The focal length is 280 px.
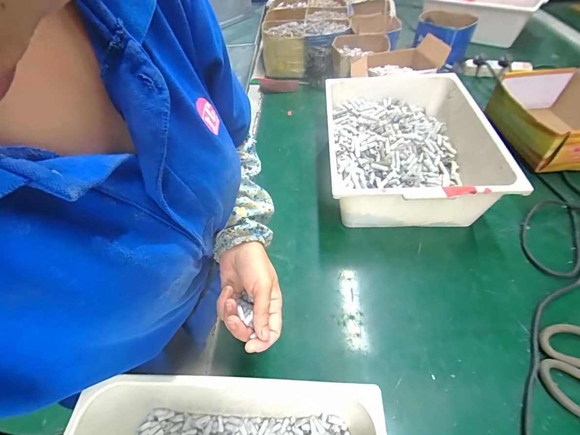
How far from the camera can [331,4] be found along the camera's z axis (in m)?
1.01

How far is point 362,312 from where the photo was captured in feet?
1.39

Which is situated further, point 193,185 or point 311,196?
point 311,196

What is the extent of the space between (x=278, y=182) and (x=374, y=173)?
0.665 ft

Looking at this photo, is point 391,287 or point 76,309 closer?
point 76,309

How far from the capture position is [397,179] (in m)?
0.53

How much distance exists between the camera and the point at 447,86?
0.63 m

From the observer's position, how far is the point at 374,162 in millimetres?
540

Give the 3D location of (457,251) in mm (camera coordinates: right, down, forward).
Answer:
(280, 57, 466)

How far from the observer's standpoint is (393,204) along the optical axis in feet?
1.44

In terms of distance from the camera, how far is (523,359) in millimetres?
363

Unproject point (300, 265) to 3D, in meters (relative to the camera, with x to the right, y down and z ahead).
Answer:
(0.018, 0.082, 0.480)

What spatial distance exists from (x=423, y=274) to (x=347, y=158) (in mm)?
247

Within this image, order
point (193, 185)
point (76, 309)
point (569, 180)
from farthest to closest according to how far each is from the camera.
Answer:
point (569, 180)
point (193, 185)
point (76, 309)

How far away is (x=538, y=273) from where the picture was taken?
0.43 m

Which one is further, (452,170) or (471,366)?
(452,170)

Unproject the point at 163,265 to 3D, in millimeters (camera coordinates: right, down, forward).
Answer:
(-90, 34, 198)

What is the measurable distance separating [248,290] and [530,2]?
1.38 meters

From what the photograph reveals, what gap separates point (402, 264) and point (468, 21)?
862mm

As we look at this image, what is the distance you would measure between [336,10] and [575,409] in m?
1.16

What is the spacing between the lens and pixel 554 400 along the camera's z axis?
0.33 metres

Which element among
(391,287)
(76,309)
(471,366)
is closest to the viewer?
(76,309)

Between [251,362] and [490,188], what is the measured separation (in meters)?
0.42
